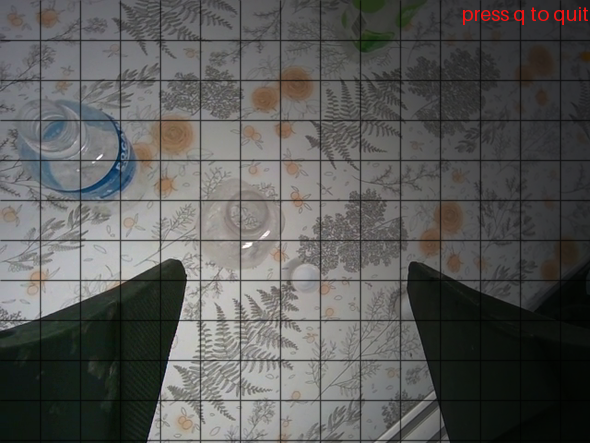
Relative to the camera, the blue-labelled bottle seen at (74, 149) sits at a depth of 8.4 inches.
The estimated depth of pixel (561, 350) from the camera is 2.4 inches.
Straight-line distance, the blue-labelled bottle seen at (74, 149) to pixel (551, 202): 21.3 inches.
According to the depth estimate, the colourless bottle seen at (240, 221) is 14.6 inches from the camera.
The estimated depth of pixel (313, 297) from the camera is 14.9 inches.
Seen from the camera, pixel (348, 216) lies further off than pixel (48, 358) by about 13.0 inches.
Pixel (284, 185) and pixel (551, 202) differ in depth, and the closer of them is pixel (284, 185).
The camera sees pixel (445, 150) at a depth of 17.4 inches.
